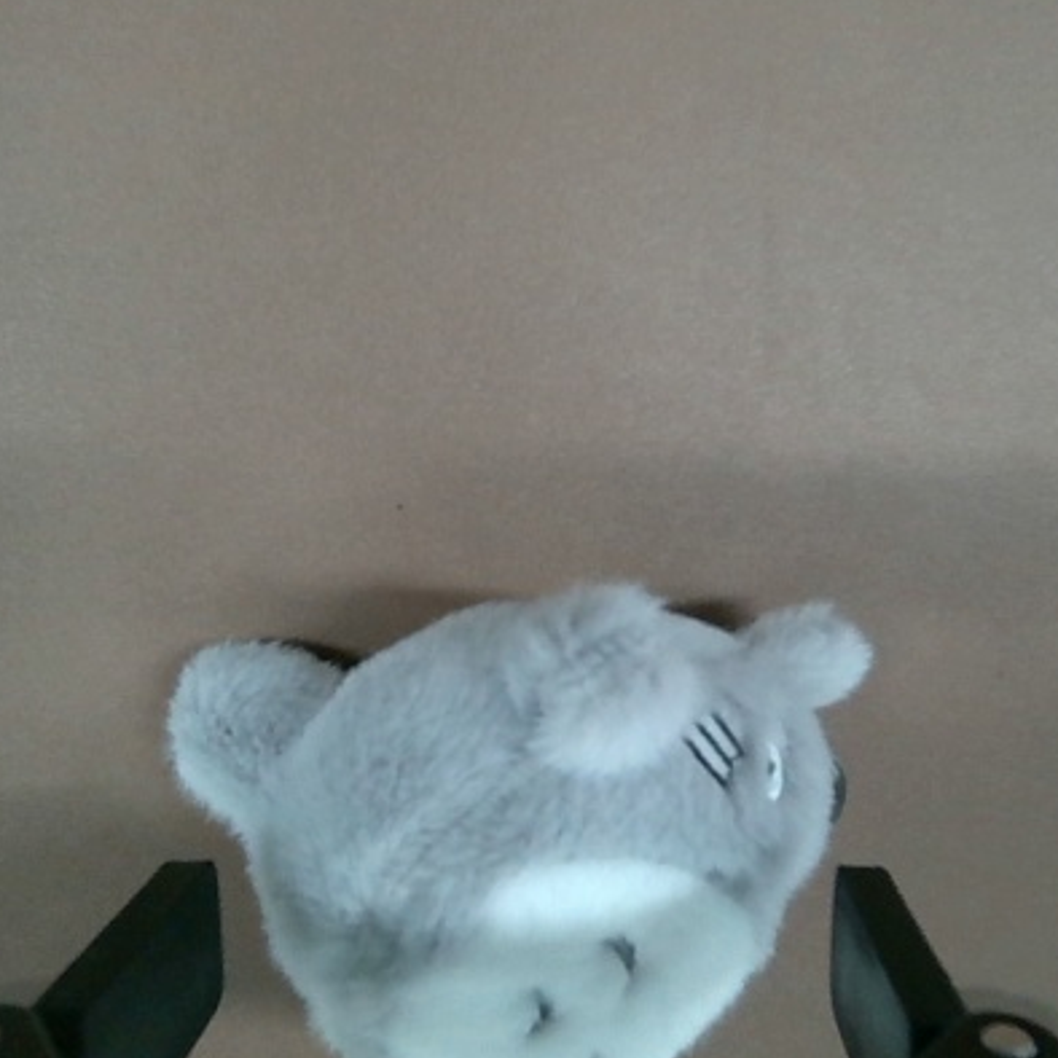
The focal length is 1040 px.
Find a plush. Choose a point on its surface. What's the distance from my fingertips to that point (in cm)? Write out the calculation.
Where the fingertips would meet: at (525, 925), depth ~ 16.4 cm
Plush: at (533, 831), depth ~ 13.2 cm
Ahead = object depth - fingertip depth = 13.2 - 16.4 = -3.2 cm
Right of the fingertips ~ 0.3 cm
Down from the fingertips ~ -2.4 cm
Total distance = sqrt(ahead**2 + right**2 + down**2) = sqrt((-3.2)**2 + 0.3**2 + (-2.4)**2) = 4.0 cm
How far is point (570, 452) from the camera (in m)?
0.201
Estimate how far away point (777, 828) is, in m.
0.148
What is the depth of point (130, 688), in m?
0.188
